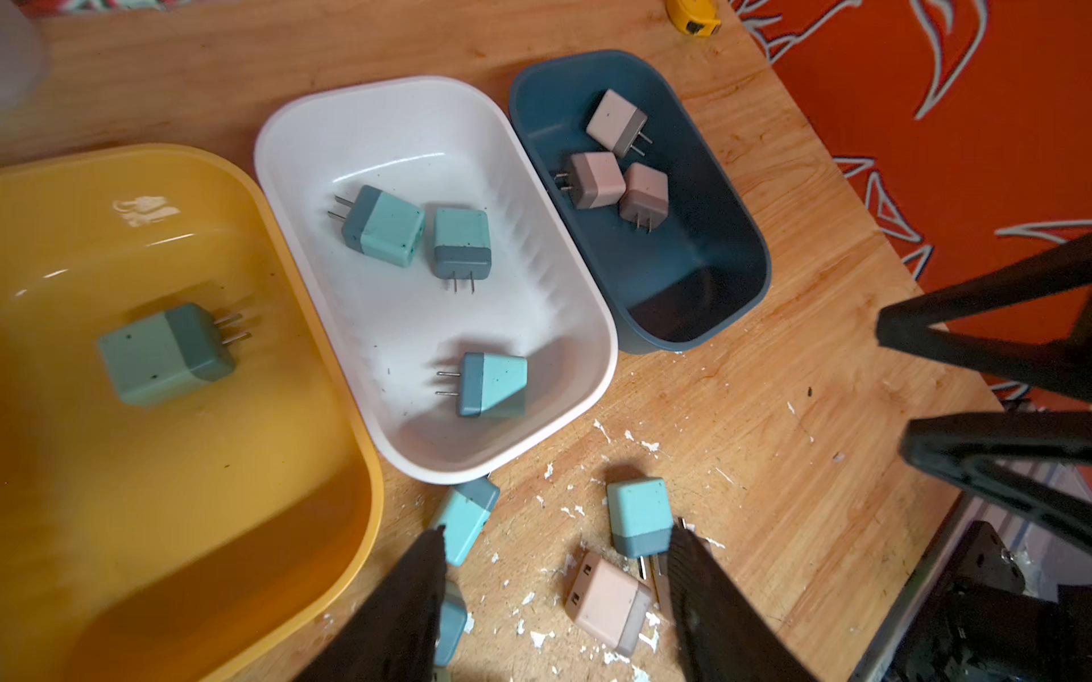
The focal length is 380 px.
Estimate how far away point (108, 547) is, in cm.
20.3
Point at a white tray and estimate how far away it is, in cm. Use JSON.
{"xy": [418, 138], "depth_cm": 30.4}
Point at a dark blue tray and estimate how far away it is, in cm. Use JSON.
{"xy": [680, 280], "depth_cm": 37.1}
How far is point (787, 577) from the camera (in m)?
0.322
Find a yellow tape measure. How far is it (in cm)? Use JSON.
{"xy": [695, 22], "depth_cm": 47.6}
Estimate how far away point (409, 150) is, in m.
0.308
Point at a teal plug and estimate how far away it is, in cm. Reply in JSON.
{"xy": [491, 375], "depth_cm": 26.4}
